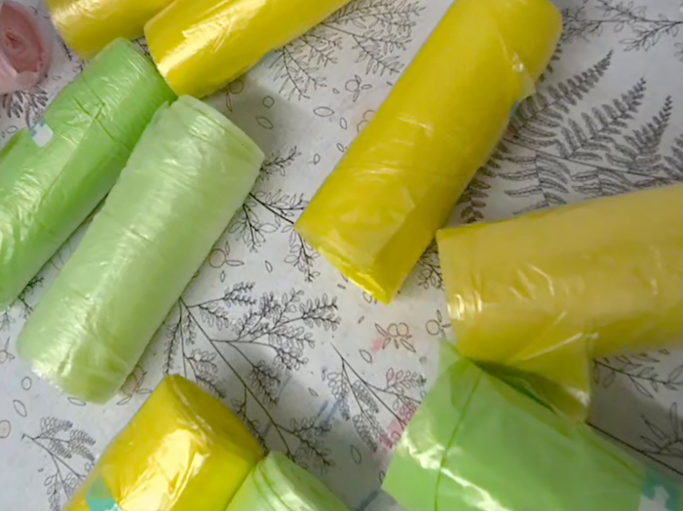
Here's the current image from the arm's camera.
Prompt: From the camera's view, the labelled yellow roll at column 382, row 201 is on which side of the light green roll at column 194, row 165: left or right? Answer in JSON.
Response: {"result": "right"}

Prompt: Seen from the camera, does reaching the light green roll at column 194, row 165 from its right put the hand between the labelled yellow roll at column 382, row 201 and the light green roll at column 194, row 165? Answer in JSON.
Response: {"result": "yes"}

